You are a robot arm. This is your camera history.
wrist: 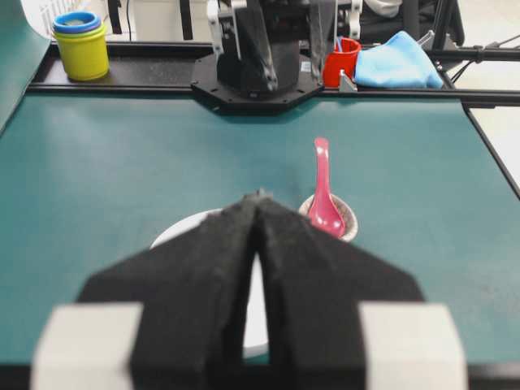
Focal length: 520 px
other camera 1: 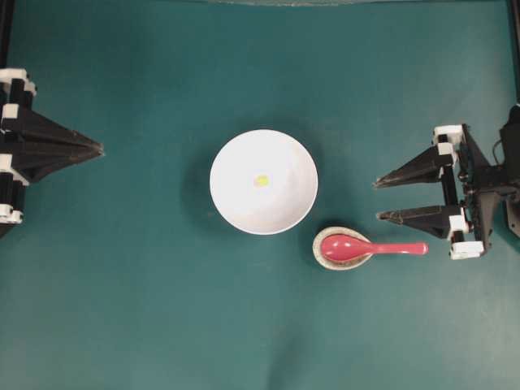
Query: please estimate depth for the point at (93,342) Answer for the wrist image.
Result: Maybe 0.062 m.
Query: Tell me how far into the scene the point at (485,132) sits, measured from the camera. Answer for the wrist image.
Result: About 0.782 m.
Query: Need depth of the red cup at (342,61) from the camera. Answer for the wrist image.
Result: Close to 0.825 m.
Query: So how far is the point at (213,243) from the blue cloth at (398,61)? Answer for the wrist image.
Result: Around 0.869 m, point to point.
